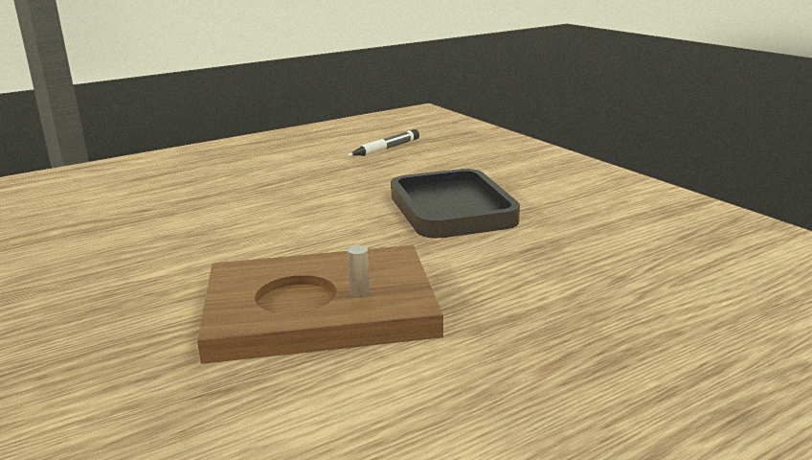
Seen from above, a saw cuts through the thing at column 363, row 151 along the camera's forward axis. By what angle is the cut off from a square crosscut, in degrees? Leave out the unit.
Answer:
46
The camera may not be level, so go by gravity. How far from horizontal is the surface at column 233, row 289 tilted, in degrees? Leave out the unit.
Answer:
0
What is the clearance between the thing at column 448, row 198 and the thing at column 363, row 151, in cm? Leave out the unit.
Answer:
10.5
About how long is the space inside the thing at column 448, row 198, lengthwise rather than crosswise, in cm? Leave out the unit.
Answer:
9.5
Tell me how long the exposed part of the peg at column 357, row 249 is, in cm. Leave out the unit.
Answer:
2.8
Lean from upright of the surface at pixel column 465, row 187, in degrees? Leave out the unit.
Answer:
90
